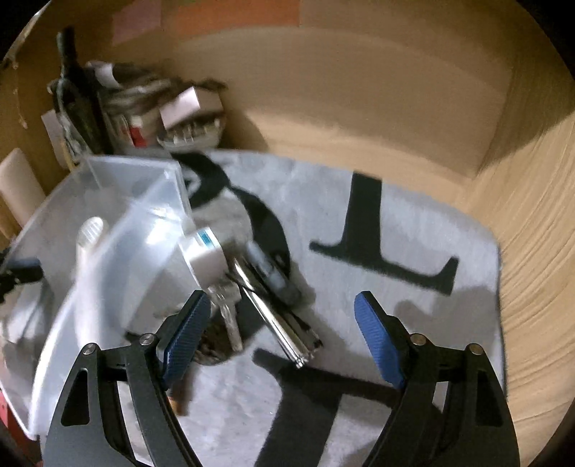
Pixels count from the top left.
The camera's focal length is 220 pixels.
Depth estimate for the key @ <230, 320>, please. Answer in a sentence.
The depth of the key @ <230, 320> is 161 mm.

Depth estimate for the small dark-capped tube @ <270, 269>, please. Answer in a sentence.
The depth of the small dark-capped tube @ <270, 269> is 174 mm.

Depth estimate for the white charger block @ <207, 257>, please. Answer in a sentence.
The depth of the white charger block @ <207, 257> is 161 mm.

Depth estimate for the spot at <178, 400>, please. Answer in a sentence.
The depth of the spot at <178, 400> is 115 mm.

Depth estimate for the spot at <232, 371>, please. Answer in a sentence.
The depth of the spot at <232, 371> is 136 mm.

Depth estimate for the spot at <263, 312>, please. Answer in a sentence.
The depth of the spot at <263, 312> is 160 mm.

